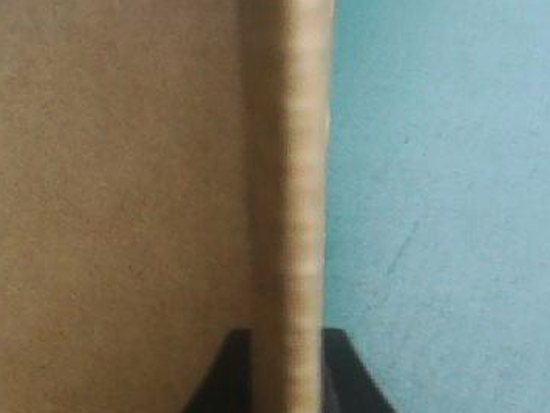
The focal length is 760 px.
camera depth of point (450,372)	12.2 inches
point (399,342)–point (391,88) distance	4.4 inches
camera-to-point (499,285) distance	12.5 inches
distance camera to point (399,342)	12.3 inches
lens-to-point (391,88) distance	13.5 inches
point (388,229) camera distance	12.8 inches
